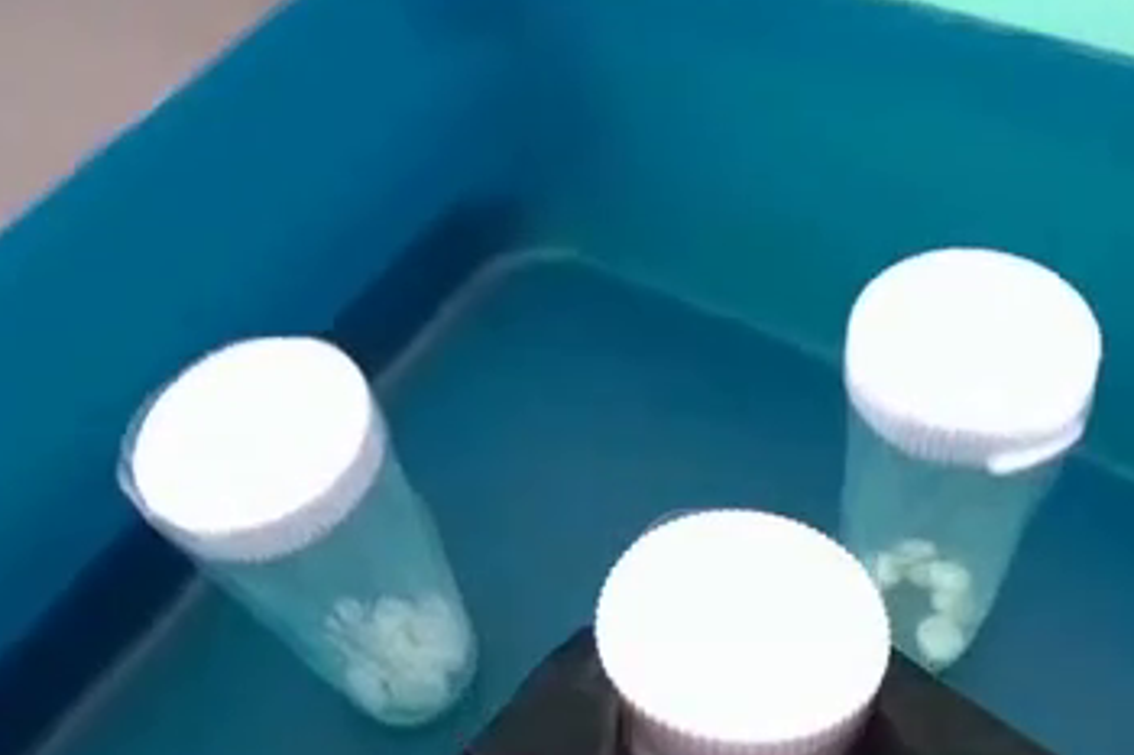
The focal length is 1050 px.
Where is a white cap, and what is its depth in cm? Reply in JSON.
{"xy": [973, 332], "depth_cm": 11.2}
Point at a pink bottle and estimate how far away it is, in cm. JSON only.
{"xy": [743, 623], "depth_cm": 9.2}
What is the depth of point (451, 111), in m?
0.18
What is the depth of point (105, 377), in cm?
15.1
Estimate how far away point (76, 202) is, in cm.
13.8
